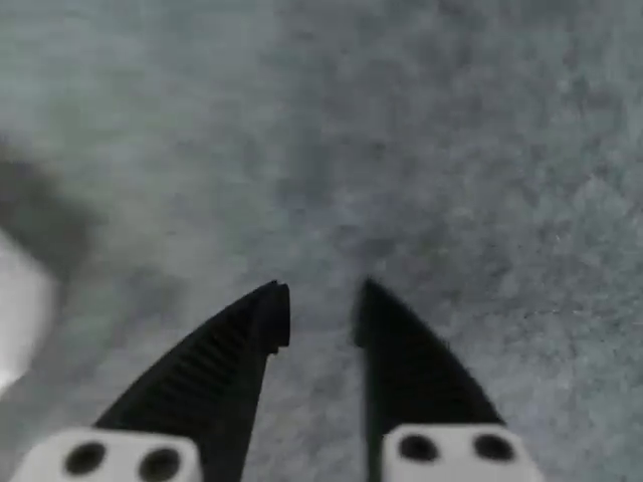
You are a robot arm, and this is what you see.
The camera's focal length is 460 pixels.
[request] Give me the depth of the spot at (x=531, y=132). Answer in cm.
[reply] 12.9 cm
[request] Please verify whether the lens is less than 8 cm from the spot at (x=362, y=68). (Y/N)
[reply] N
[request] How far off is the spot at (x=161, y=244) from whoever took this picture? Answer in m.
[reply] 0.142 m
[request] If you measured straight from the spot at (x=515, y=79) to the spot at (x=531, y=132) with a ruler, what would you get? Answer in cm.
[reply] 1.5 cm
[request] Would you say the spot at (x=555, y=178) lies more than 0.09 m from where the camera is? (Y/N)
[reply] Y
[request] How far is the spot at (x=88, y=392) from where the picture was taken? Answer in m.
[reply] 0.161 m
